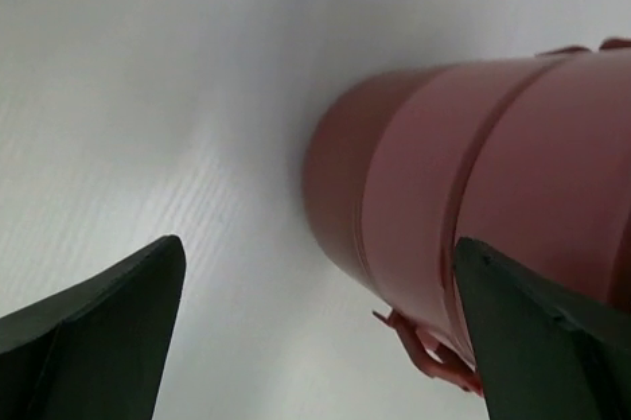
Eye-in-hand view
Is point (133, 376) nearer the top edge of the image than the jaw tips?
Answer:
no
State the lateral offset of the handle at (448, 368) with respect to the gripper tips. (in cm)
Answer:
right 5.4 centimeters
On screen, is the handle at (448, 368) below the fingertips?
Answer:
yes
